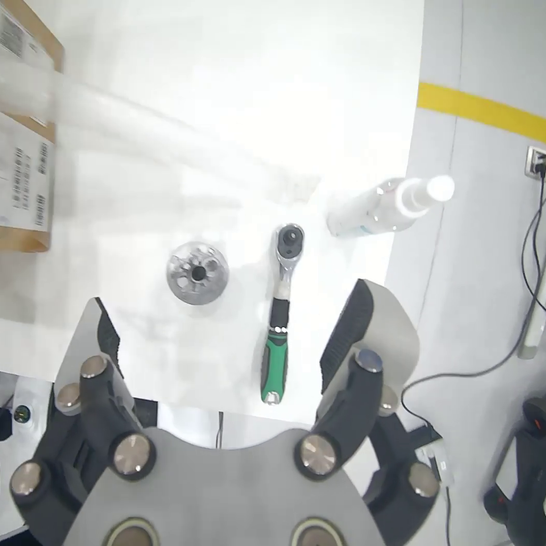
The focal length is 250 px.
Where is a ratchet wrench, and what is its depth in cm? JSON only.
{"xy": [273, 362], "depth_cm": 27.8}
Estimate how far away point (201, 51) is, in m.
0.255
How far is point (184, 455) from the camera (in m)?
0.060
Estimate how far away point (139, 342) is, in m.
0.302
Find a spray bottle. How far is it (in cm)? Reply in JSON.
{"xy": [368, 212], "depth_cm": 18.3}
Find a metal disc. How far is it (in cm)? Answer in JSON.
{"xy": [183, 282], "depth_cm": 23.3}
